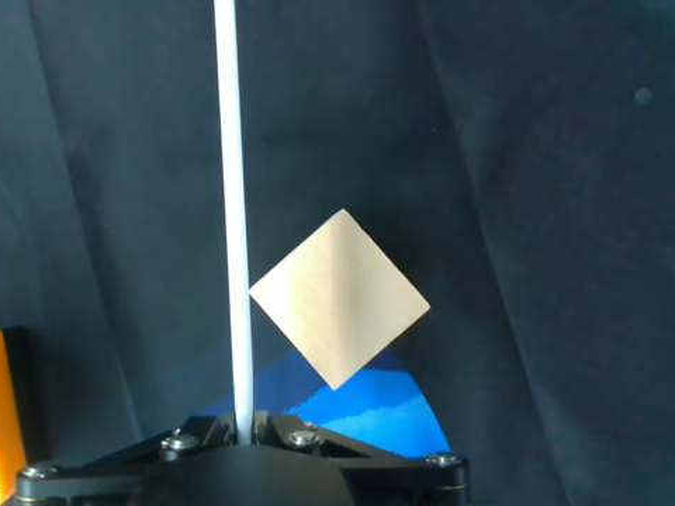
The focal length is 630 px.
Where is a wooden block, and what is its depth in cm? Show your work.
Location: (336, 295)
Edges: (296, 249), (383, 349)
Size in pixels = √((383 − 296)² + (349 − 249)²) = 133 px
True size ≈ 6.0 cm
Distance = focal length × true size / size in pixels = 630 × 6.0 / 133 = 28.4 cm
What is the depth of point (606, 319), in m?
0.342
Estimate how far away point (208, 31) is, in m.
0.351
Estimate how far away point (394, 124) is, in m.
0.347
